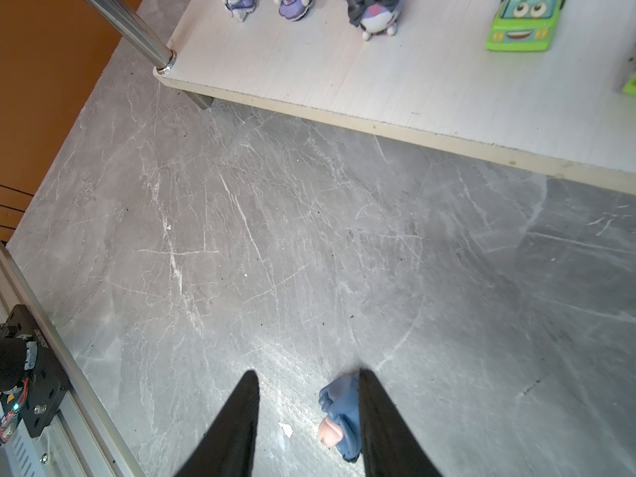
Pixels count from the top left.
The grey donkey at <337, 406> sits 4.0 in from the gripper's fingertips.
